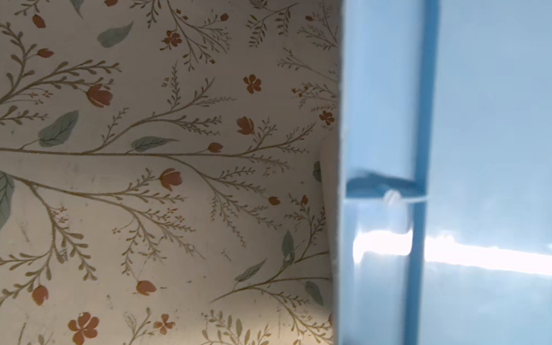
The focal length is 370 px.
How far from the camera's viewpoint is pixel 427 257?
96 millimetres

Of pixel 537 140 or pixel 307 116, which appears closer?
pixel 537 140

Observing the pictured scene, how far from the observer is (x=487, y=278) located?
0.322 ft

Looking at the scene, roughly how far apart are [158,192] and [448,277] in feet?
0.765

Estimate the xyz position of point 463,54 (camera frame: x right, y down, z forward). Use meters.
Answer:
(0.047, -0.028, 0.087)

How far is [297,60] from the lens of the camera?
36.7 cm

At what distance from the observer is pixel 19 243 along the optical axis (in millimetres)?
255

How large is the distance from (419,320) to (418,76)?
6.3 centimetres

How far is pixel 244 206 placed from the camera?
0.999 feet

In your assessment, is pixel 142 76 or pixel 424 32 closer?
pixel 424 32

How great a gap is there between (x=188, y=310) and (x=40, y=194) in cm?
11.7

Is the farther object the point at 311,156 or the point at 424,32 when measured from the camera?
the point at 311,156

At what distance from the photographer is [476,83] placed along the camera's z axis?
0.291 ft

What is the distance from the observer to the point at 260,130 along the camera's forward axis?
1.086ft

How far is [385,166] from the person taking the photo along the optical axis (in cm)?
9.0

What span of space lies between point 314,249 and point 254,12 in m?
0.216

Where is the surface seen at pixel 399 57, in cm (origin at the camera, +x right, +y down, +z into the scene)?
(3.0, -2.5, 8.6)

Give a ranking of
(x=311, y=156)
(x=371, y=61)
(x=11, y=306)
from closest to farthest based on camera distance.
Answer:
(x=371, y=61), (x=11, y=306), (x=311, y=156)

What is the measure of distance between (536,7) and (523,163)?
3.8 cm

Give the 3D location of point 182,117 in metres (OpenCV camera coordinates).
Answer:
(-0.070, -0.039, 0.313)

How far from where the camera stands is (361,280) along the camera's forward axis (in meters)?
0.096

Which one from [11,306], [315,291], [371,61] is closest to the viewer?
[371,61]
